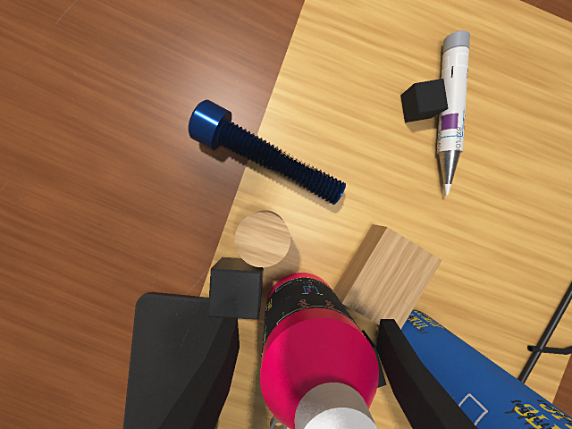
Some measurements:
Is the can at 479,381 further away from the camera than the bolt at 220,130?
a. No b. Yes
a. No
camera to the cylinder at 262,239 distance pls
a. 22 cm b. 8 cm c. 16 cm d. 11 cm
c. 16 cm
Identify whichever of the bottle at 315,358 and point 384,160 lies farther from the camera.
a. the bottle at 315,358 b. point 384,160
b. point 384,160
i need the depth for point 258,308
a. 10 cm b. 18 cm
b. 18 cm
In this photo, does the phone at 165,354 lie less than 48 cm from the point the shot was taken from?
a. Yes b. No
a. Yes
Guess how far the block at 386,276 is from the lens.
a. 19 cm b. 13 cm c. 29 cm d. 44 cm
a. 19 cm
